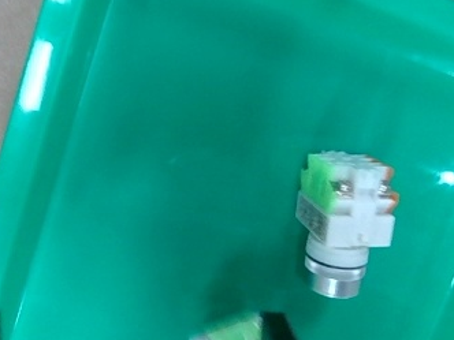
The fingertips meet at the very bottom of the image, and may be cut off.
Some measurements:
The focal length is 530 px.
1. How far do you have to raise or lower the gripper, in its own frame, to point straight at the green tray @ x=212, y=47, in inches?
Up 3.7 in.
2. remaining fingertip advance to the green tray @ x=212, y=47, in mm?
Around 80 mm.
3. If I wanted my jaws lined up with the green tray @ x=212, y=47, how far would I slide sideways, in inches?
Right 1.2 in.
